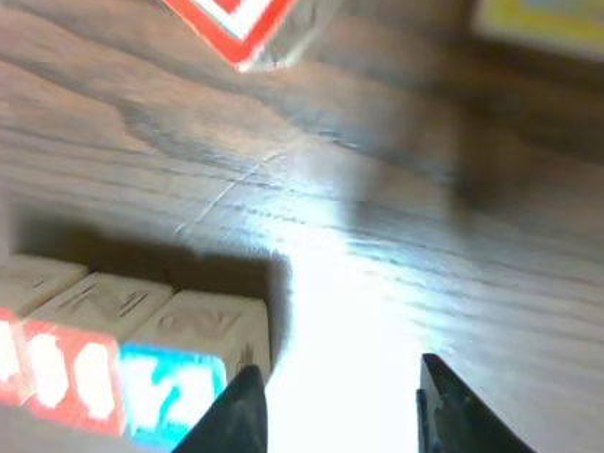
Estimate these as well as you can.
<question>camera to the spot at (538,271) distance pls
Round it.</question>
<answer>11cm</answer>
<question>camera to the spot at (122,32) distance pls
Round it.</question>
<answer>12cm</answer>
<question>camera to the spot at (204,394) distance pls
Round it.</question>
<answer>12cm</answer>
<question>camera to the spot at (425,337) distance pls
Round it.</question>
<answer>13cm</answer>
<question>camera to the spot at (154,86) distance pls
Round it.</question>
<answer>13cm</answer>
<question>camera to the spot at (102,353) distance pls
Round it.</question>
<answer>12cm</answer>
